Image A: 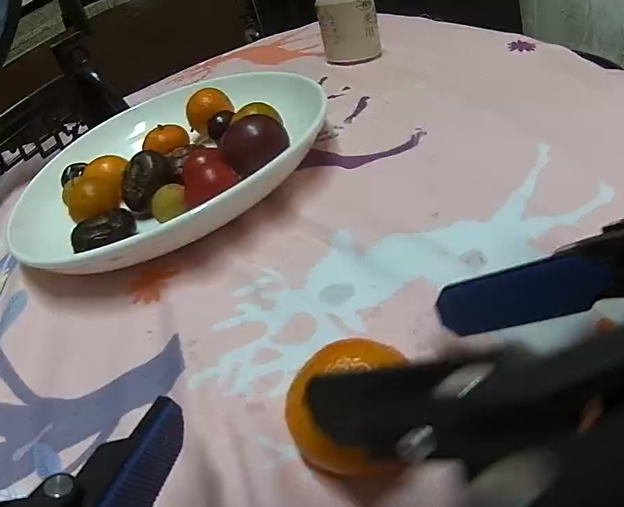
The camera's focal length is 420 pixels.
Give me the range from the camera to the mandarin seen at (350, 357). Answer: 0.126m
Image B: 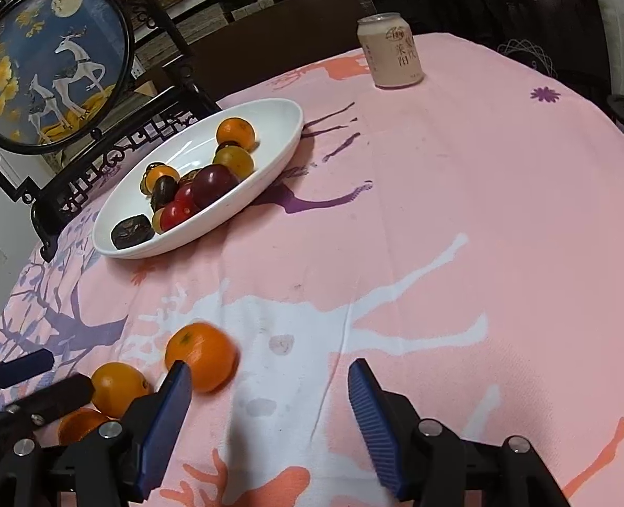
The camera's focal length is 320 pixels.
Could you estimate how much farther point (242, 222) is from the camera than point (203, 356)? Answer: 0.105m
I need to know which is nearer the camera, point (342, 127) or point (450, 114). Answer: point (450, 114)
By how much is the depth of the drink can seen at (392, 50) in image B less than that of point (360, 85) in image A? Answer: 0.064m
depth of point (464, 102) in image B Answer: 0.271m
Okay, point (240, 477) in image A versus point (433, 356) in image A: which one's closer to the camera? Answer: point (240, 477) in image A
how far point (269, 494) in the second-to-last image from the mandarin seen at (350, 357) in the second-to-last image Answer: 0.055m
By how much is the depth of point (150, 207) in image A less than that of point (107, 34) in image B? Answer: 0.103m
